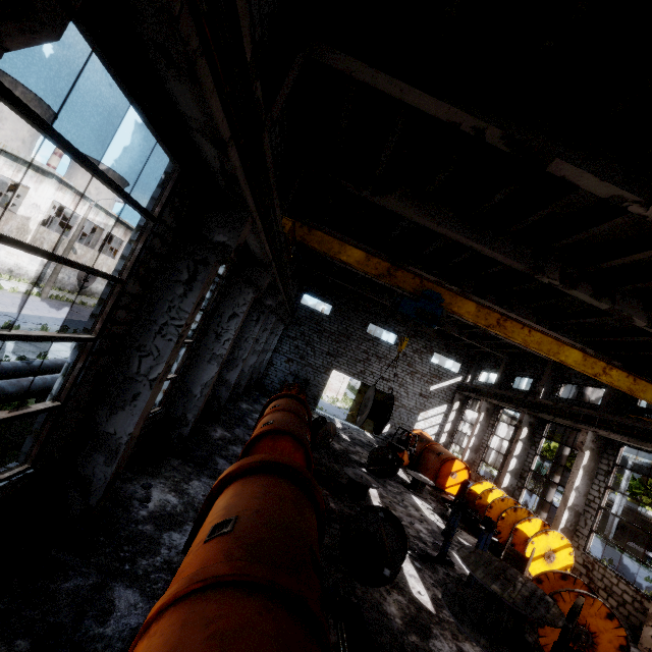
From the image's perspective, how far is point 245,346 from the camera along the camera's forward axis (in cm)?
1459

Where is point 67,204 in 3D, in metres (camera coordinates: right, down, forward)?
(-24.29, -11.45, 30.66)

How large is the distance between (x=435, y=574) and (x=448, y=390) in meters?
20.8

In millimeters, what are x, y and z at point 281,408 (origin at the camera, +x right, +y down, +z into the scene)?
(-1723, 3188, 12672)

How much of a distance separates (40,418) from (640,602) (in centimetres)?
1940

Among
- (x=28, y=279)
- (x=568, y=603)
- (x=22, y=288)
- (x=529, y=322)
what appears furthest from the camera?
(x=28, y=279)

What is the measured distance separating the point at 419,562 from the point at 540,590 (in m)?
5.65

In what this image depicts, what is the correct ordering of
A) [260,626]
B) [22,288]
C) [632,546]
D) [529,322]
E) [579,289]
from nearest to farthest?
[260,626], [579,289], [529,322], [22,288], [632,546]

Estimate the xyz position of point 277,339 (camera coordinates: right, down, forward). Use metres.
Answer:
(-4.14, 1.18, 27.89)

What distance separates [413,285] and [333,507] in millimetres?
8378

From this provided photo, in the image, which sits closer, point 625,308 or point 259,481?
point 259,481

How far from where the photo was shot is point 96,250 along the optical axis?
3672 cm

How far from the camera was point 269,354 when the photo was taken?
27766 mm

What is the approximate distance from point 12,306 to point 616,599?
1339 inches

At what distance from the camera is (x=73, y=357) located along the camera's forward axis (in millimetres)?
4957

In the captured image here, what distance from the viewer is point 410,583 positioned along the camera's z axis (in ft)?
28.9

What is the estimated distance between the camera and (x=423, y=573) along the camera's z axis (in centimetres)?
961

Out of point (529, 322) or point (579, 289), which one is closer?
point (579, 289)

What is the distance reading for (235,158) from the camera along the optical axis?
4.46 metres

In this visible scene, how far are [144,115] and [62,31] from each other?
8.49ft

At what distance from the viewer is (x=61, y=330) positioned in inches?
755

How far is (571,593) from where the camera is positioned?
8086 mm

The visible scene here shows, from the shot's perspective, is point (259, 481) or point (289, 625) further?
point (259, 481)
